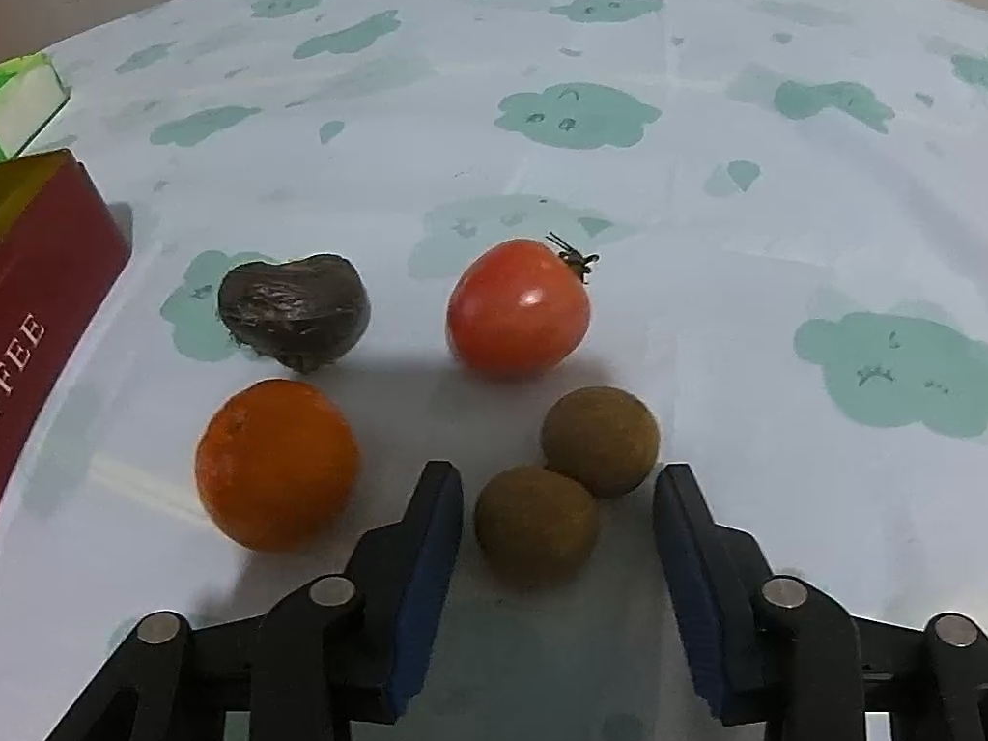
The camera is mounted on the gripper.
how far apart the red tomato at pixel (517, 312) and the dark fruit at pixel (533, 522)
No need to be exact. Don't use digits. Forty-eight millimetres
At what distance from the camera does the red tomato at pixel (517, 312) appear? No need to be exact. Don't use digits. One hundred thirty-five millimetres
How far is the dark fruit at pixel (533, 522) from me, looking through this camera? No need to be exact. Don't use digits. One hundred eight millimetres
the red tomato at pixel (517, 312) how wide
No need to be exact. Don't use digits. Thirty-three millimetres
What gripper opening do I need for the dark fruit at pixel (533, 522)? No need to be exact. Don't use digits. Twenty-four millimetres
